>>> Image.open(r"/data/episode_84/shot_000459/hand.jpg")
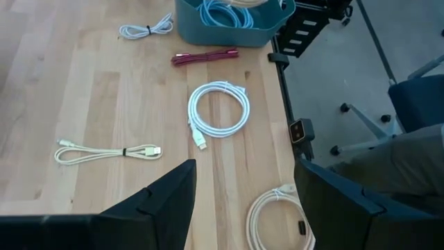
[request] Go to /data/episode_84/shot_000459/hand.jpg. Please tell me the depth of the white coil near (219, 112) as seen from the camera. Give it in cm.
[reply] Approximately 49.1 cm.
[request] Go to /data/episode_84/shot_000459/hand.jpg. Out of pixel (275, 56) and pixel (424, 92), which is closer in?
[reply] Pixel (275, 56).
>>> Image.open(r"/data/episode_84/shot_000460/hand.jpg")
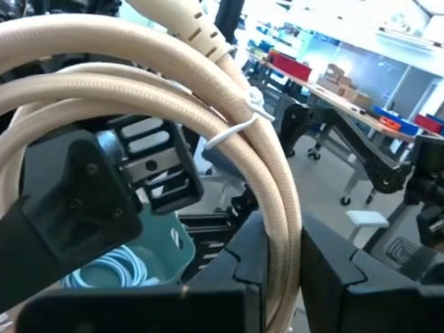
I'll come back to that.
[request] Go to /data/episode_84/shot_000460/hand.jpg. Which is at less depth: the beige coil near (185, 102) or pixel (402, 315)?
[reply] Pixel (402, 315).
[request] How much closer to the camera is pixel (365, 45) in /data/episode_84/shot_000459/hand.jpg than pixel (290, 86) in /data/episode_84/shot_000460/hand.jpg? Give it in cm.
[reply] 229.2 cm.
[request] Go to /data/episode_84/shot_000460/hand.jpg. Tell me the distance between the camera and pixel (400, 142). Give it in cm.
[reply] Approximately 326.6 cm.
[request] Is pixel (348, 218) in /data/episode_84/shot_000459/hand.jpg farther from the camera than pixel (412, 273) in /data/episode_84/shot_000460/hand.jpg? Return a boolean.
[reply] False
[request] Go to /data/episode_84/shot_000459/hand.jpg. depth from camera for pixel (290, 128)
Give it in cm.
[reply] Approximately 51.1 cm.
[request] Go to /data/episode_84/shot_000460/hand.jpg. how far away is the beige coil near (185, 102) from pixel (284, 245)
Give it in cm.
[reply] Approximately 5.1 cm.
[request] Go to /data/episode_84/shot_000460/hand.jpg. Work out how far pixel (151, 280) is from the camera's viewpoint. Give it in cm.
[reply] Approximately 61.1 cm.
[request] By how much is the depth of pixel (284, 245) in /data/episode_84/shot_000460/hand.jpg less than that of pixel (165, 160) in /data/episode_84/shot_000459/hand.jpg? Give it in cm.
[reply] 33.4 cm.
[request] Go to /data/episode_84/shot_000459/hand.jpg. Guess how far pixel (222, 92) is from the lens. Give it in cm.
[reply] Approximately 51.4 cm.
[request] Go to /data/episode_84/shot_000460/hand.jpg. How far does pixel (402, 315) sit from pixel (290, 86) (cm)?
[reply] Approximately 478.1 cm.
